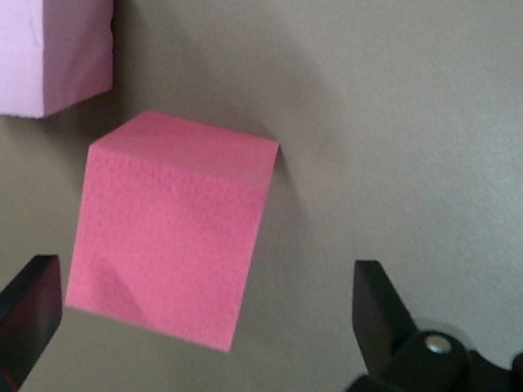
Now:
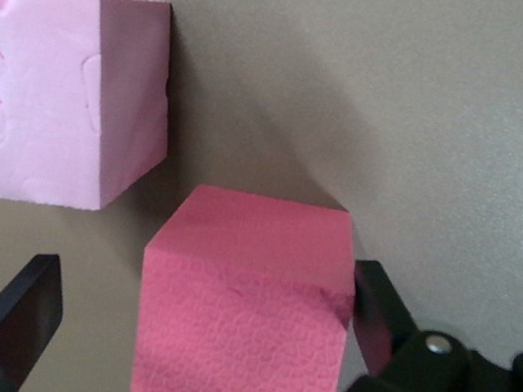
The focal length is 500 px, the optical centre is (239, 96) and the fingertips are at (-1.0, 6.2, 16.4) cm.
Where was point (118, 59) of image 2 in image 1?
out of view
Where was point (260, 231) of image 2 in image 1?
[191, 145]
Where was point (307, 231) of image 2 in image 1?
[236, 149]
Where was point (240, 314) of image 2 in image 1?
[168, 207]
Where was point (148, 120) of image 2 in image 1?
[92, 48]
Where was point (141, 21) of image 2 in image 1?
out of view
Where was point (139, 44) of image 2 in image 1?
out of view
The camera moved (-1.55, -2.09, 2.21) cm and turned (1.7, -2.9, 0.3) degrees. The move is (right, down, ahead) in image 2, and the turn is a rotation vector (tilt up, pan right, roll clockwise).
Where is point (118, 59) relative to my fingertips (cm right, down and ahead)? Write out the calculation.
Match in image 1: out of view, so can't triangulate
Depth ≈ 14.9 cm
Right of the camera = (x − centre x) × depth / focal length = (118 − 239) × 14.9 / 500 = -3.6 cm
Down from the camera = (y − centre y) × depth / focal length = (59 − 96) × 14.9 / 500 = -1.1 cm
Offset = (right, down, depth) − fingertips = (-3.6, -1.1, 14.9) − (-1.0, 6.2, 16.4) = (-2.6, -7.3, -1.5) cm
Between the fingers? no
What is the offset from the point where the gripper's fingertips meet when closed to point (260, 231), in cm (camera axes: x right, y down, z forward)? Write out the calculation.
Match in image 1: (191, 145)
Lens distortion: small
Without the rotation = (191, 145) rotated by (-1.7, 2.9, -0.3) degrees = (217, 160)
Shift in y = 160 − 231 = -71 px
Pixels from centre = 160 − 96 = 64 px
Depth = (focal length × move down − pixels from centre × move ahead) / shift = (500 × (-2.09) − 64 × 2.21) / (-71) = (-1045 − 141.44) / (-71) = -1186.44 / (-71) = 16.7 cm
Right of the camera = (x − centre x) × depth / focal length = (260 − 239) × 16.7 / 500 = 0.7 cm
Down from the camera = (y − centre y) × depth / focal length = (231 − 96) × 16.7 / 500 = 4.5 cm
Offset = (right, down, depth) − fingertips = (0.7, 4.5, 16.7) − (-1.0, 6.2, 16.4) = (1.7, -1.7, 0.3) cm
Between the fingers? maybe
